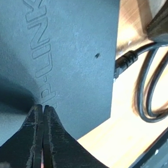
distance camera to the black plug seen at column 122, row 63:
8.3 inches
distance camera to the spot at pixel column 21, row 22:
4.7 inches
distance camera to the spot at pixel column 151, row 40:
9.0 inches
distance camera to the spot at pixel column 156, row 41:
9.0 inches
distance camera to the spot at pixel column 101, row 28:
6.0 inches
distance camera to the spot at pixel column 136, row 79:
10.5 inches
